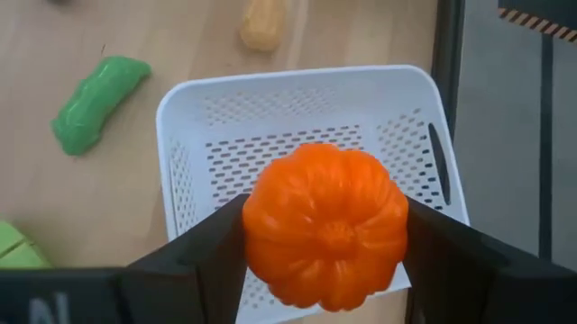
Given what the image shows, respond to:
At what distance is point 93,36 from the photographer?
24.5cm

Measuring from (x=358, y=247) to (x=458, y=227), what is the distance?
0.088 feet

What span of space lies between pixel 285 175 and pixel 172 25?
9.29 inches

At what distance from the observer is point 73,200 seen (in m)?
0.230

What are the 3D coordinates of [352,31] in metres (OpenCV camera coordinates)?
(0.066, -0.133, 0.299)

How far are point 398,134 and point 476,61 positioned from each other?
0.259 m

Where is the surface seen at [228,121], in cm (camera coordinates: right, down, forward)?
(-5.0, -3.3, 24.9)

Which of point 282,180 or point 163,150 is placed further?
point 163,150

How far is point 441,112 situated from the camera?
0.215m

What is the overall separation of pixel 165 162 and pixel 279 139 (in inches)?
4.86

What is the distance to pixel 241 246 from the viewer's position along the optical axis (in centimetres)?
8.8

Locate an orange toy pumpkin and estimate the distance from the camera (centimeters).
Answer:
(325, 223), 8.5 centimeters

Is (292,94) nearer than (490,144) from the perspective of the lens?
Yes

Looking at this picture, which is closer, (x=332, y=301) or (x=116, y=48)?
(x=332, y=301)

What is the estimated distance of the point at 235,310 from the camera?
87mm

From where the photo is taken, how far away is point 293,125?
27.1cm

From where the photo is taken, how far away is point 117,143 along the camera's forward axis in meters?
0.241

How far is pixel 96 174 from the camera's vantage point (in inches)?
9.27
